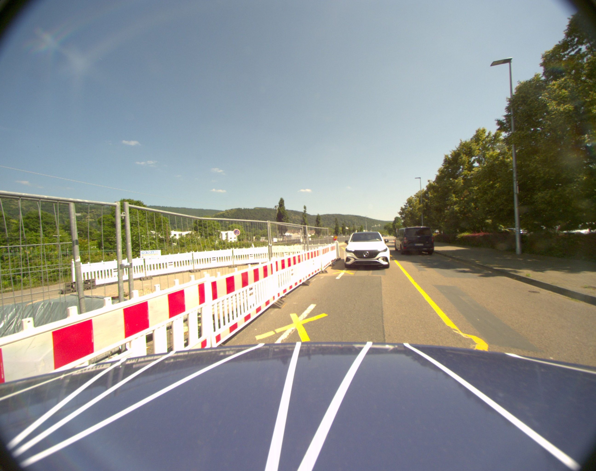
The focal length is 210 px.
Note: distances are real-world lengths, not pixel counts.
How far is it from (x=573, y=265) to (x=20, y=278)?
2460cm

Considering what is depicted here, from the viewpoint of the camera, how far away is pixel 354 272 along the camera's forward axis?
9.26m

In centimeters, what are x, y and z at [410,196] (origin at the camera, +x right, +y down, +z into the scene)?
(2609, -966, 4903)

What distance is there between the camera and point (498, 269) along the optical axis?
27.1 ft

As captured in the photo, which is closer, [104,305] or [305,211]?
[104,305]

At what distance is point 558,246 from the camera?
874cm

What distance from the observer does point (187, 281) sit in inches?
366

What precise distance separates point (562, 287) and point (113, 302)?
9.43m

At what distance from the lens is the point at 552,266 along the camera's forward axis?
800 cm

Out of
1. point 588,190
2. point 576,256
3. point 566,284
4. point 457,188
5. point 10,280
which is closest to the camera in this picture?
point 566,284

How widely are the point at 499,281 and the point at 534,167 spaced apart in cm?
587

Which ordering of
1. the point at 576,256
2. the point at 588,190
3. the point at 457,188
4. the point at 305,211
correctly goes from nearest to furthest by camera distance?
1. the point at 588,190
2. the point at 576,256
3. the point at 457,188
4. the point at 305,211

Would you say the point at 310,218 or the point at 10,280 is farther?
the point at 310,218

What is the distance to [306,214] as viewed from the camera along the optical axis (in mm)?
30663

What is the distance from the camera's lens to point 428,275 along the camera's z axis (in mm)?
7980

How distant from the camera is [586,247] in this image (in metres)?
7.51

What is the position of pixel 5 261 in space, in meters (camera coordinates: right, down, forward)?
(-16.13, 1.32, 11.49)

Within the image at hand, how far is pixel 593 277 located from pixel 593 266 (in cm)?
207

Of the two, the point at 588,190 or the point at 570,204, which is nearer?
the point at 588,190

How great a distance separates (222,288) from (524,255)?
14742 millimetres

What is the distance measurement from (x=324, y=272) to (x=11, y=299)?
13.1 metres

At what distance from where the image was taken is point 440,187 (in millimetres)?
22286

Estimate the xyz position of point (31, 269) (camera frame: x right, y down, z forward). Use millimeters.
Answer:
(-14017, 1649, 10942)
